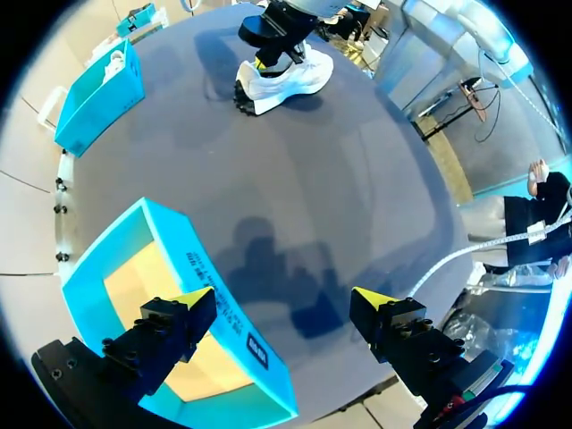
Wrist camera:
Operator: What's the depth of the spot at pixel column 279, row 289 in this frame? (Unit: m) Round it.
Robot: 0.32 m
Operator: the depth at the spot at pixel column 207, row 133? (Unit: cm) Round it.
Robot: 35 cm
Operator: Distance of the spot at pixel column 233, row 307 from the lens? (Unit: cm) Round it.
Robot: 28 cm
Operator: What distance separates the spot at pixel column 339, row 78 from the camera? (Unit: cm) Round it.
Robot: 42 cm
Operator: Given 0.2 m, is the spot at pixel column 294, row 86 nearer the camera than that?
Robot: no
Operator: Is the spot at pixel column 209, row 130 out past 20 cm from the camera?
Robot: yes
